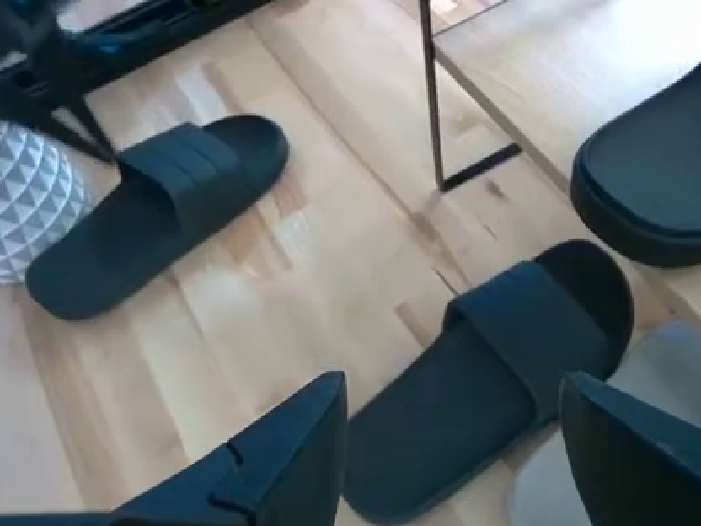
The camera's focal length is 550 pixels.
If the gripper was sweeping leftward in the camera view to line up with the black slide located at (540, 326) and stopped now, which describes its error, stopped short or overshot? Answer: Overshot.
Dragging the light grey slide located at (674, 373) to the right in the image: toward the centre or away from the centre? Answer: Away from the centre.
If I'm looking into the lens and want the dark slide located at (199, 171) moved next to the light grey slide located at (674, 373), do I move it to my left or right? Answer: Left.
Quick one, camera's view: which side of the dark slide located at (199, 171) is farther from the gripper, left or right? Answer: Left.
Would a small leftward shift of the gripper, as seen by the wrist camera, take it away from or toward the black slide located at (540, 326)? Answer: Away from.
